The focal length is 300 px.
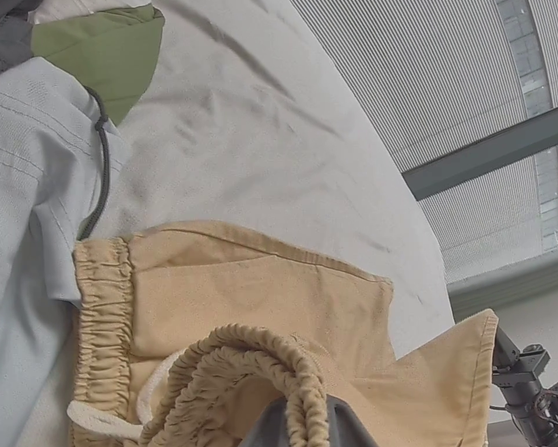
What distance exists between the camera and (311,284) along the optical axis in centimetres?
33.6

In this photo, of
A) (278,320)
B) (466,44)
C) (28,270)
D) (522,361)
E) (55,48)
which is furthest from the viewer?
(466,44)

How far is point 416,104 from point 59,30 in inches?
50.80

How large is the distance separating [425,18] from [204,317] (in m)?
1.225

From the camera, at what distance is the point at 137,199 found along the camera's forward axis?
0.662ft

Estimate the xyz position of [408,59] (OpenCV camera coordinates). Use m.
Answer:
(0.489, -0.643, 1.031)

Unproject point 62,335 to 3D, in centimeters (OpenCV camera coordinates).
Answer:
(-11.1, 5.5, 12.8)

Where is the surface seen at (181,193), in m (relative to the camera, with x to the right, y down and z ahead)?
(-0.078, -0.024, 0.238)

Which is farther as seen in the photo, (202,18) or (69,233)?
(202,18)

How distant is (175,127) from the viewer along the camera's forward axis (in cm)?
25.8

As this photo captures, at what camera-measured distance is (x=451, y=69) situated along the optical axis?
1.022 m

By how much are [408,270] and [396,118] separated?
0.791m

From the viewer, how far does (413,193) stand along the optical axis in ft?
4.418

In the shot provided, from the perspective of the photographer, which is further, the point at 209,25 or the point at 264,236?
the point at 209,25

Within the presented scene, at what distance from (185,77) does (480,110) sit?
132.5cm

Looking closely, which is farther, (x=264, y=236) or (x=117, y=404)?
(x=264, y=236)

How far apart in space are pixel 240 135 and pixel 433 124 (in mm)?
1191

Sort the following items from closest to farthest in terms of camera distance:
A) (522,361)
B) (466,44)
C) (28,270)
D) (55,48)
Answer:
(28,270)
(55,48)
(522,361)
(466,44)

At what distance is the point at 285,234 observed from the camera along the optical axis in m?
0.334

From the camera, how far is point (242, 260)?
0.255 m

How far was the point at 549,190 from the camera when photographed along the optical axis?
1203mm

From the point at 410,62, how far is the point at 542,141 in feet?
2.215

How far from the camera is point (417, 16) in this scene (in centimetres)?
90.6
